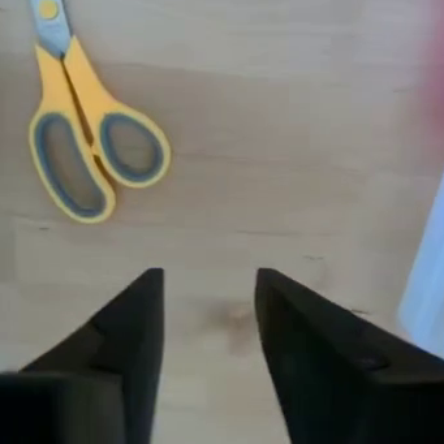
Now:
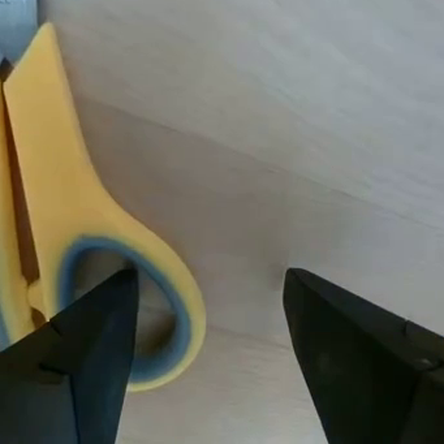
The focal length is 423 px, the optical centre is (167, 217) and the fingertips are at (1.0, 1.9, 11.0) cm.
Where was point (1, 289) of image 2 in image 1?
[81, 150]
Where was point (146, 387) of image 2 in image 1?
[144, 185]
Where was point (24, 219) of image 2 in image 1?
[82, 113]
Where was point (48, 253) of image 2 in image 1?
[95, 126]
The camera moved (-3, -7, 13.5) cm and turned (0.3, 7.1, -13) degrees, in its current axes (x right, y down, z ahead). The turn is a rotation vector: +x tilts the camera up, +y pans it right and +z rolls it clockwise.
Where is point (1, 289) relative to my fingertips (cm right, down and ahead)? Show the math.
Match in image 1: (81, 150)
Lens distortion: small
Corrected for the turn = (81, 150) rotated by (-0.3, -7.1, 13) degrees = (43, 126)
Parallax in y = 126 - 289 = -163 px
Pixels from centre = 126 - 217 = -91 px
Depth = (focal length * move down - pixels from centre * move ahead) / parallax = (423 * (-7) - (-91) * 13.5) / (-163) = (-2961 - (-1228.5)) / (-163) = -1732.5 / (-163) = 10.6 cm
Right of the camera = (x - centre x) * depth / focal length = (1 - 167) * 10.6 / 423 = -4.2 cm
Down from the camera = (y - centre y) * depth / focal length = (289 - 217) * 10.6 / 423 = 1.8 cm
Offset = (right, down, depth) - fingertips = (-4.2, 1.8, 10.6) - (1.0, 1.9, 11.0) = (-5.2, -0.1, -0.4) cm
Between the fingers? no
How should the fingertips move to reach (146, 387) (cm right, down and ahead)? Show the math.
Match in image 1: (144, 185)
Lens distortion: small
Corrected for the turn = (144, 185) rotated by (-0.3, -7.1, 13) degrees = (99, 176)
Parallax in y = 176 - 387 = -211 px
Pixels from centre = 176 - 217 = -41 px
Depth = (focal length * move down - pixels from centre * move ahead) / parallax = (423 * (-7) - (-41) * 13.5) / (-211) = (-2961 - (-553.5)) / (-211) = -2407.5 / (-211) = 11.4 cm
Right of the camera = (x - centre x) * depth / focal length = (146 - 167) * 11.4 / 423 = -0.6 cm
Down from the camera = (y - centre y) * depth / focal length = (387 - 217) * 11.4 / 423 = 4.6 cm
Offset = (right, down, depth) - fingertips = (-0.6, 4.6, 11.4) - (1.0, 1.9, 11.0) = (-1.6, 2.7, 0.4) cm
Between the fingers? no
